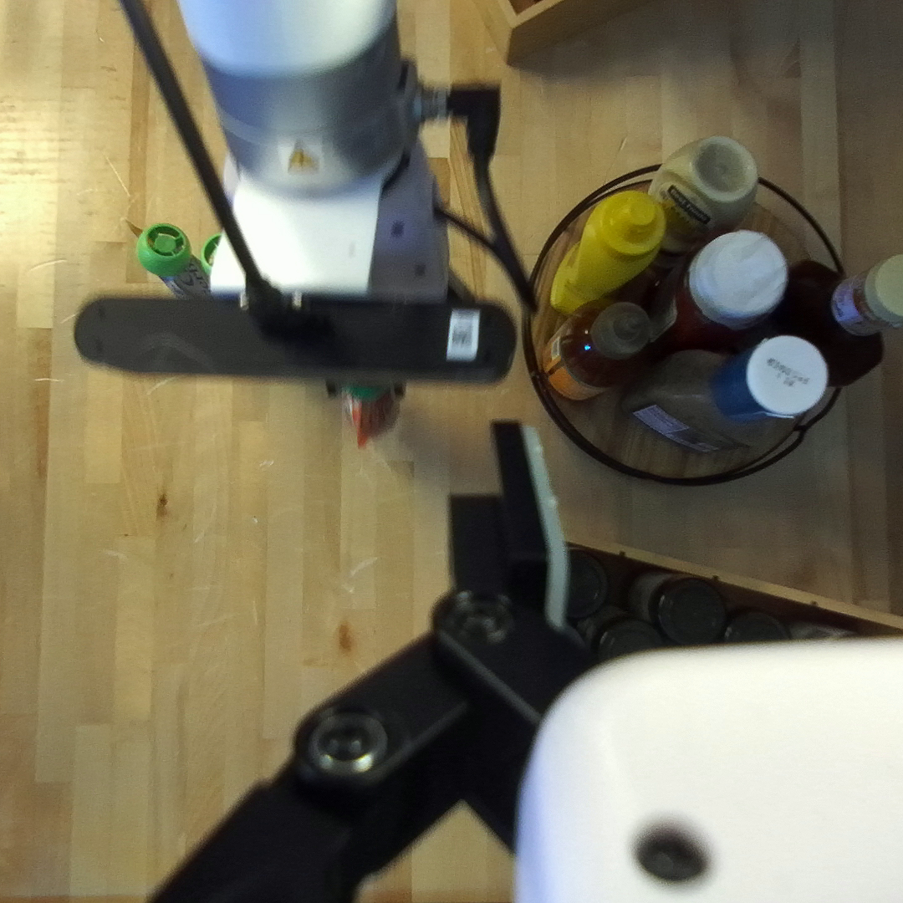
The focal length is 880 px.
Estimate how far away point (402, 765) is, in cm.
10.4
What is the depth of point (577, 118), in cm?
70.2
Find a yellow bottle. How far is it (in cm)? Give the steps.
Position in the image: (623, 230)
Edge pixels: (579, 238), (637, 273)
Size in pixels = √((637 − 579)² + (273 − 238)²) = 68 px
True size ≈ 4.2 cm
Distance from the camera = focal length × true size ÷ size in pixels = 880 × 4.2 ÷ 68 = 54.4 cm
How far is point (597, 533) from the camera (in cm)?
67.6
